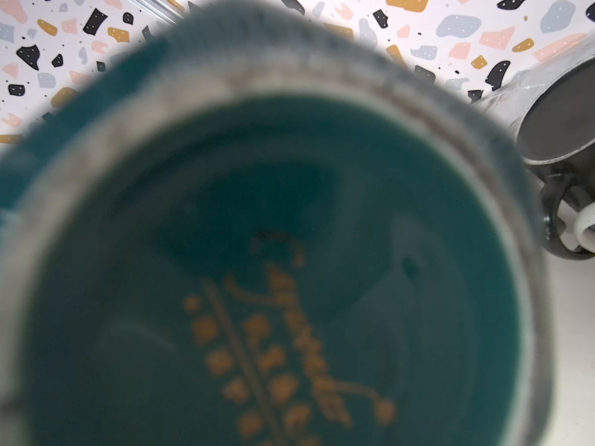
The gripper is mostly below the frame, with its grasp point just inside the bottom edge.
Input: distance left right from fingers to the dark cup at <593, 103>?
Output: Right: 17.1 cm.
Input: In the gripper's frame of reference, is the dark cup at <593, 103> up or down from the jaws' axis, and how much?
Output: Up: 8.8 cm.
Input: Does the TCP fall short of the dark cup at <593, 103> after 9.1 cm along its heading? Write 1 for yes and 0 for no.
Output: 1
